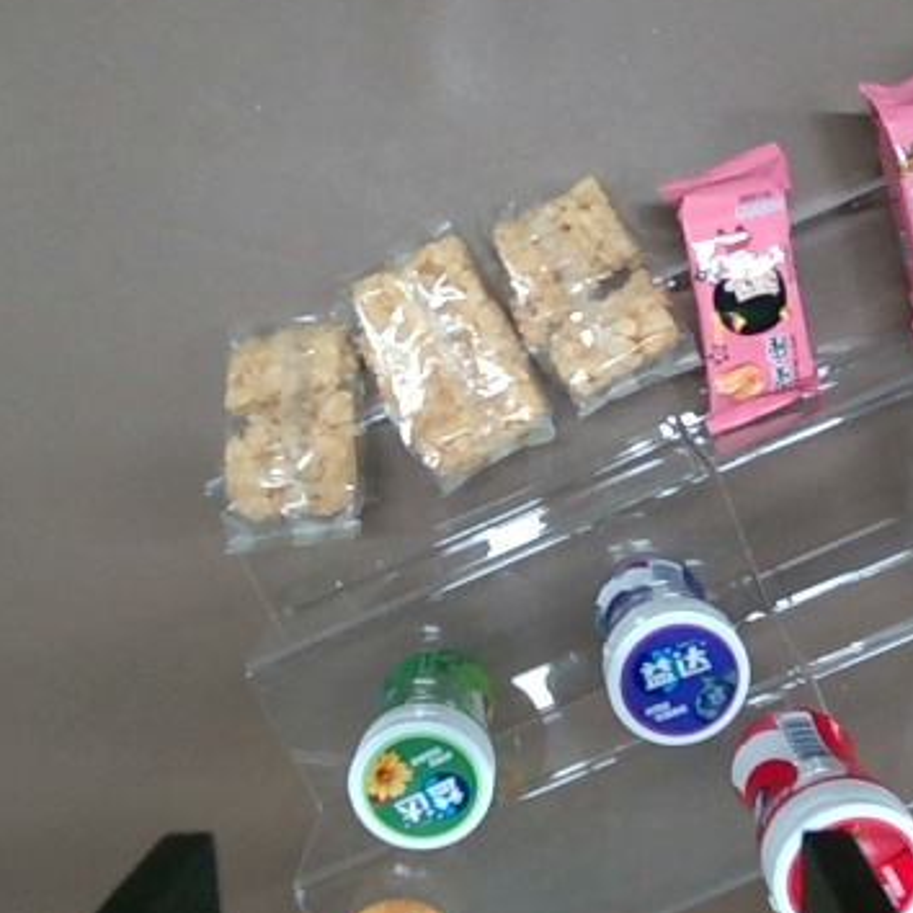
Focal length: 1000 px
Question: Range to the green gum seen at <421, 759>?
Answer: about 37.6 centimetres

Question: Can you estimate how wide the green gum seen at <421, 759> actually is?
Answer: about 5.1 centimetres

